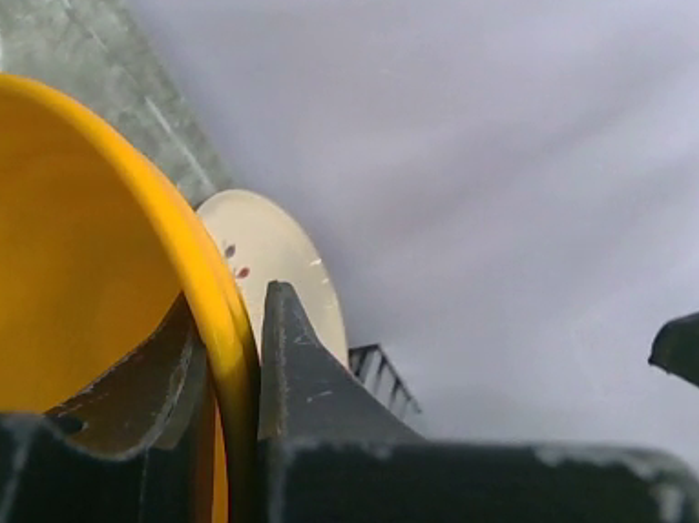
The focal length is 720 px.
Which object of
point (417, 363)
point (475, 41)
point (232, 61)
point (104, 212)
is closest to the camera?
point (104, 212)

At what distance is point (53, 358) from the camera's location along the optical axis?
0.587 ft

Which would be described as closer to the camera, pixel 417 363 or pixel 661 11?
pixel 661 11

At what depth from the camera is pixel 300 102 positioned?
1.836ft

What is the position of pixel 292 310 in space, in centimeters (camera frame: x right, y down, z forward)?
(-1.0, 0.8, 12.3)

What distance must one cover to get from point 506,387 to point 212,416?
63.6 cm

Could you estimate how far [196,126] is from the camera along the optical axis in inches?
21.20

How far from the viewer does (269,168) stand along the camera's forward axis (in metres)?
0.602

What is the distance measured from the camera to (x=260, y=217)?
56.2cm

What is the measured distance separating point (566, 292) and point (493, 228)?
0.275 ft

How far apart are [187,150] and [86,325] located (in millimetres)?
362

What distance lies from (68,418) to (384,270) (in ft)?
1.864

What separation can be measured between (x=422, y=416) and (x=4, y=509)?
728 millimetres

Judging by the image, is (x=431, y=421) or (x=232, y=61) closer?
(x=232, y=61)

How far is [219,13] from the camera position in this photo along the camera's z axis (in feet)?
1.737

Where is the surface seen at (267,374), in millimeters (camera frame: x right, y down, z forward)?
(-11, 15, 95)

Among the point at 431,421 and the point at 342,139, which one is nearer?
the point at 342,139

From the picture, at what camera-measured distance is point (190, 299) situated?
0.106m

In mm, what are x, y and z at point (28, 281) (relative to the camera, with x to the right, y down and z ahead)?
(-82, 5, 176)

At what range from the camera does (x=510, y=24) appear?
0.492 meters

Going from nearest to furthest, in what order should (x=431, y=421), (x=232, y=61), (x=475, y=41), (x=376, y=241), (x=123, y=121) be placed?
(x=123, y=121)
(x=475, y=41)
(x=232, y=61)
(x=376, y=241)
(x=431, y=421)

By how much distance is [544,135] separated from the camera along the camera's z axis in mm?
534
